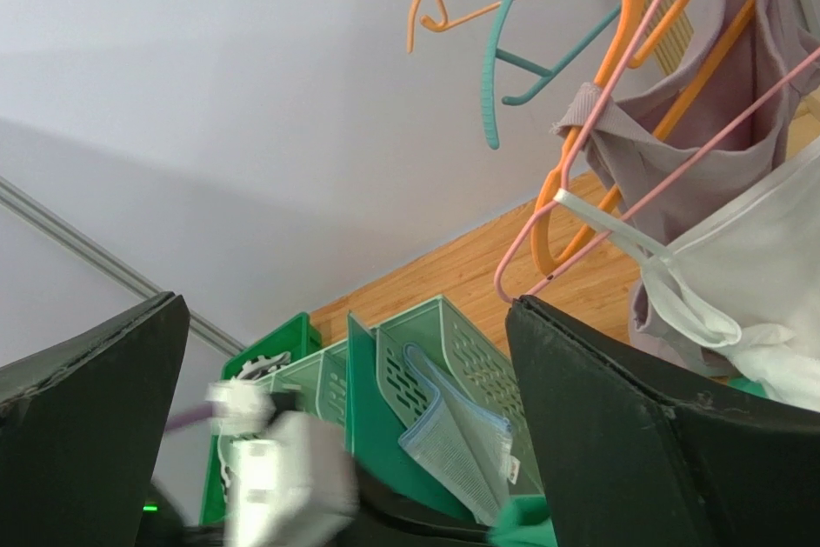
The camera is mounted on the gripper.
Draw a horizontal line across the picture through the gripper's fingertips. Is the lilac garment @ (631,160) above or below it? above
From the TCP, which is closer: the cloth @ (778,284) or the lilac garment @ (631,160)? the lilac garment
